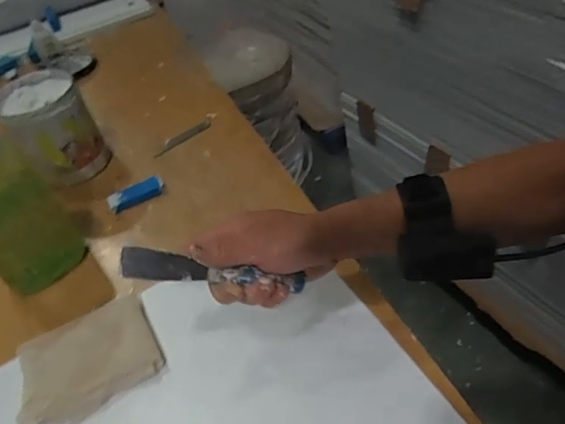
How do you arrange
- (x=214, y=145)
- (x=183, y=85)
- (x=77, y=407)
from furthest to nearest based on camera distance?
(x=183, y=85) → (x=214, y=145) → (x=77, y=407)

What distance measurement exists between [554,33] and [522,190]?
0.488 meters

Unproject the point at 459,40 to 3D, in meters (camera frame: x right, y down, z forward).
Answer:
(0.317, -0.307, 0.840)

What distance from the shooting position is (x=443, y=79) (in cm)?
92.6

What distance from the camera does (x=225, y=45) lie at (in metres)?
1.127

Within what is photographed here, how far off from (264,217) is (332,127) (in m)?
1.419

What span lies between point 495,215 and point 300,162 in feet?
3.428

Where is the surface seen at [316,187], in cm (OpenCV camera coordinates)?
(12.4, -8.7, 171.8)

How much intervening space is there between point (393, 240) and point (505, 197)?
90mm

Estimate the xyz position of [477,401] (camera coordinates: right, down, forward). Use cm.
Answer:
(46.3, 44.8, 111.9)

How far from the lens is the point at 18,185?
49.0 centimetres

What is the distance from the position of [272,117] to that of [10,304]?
762 millimetres

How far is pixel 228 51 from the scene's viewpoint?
113.7 cm

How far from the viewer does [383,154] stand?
122.0 cm

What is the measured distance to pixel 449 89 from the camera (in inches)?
36.72

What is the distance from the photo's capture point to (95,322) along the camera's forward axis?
0.486m

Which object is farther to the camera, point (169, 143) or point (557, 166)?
point (169, 143)

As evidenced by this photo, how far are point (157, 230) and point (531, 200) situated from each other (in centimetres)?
42.8

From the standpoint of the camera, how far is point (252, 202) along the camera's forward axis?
23.96 inches

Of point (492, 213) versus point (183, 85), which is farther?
point (183, 85)

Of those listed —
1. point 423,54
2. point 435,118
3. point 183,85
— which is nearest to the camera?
point 183,85

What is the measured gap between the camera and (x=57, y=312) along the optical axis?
0.536 metres
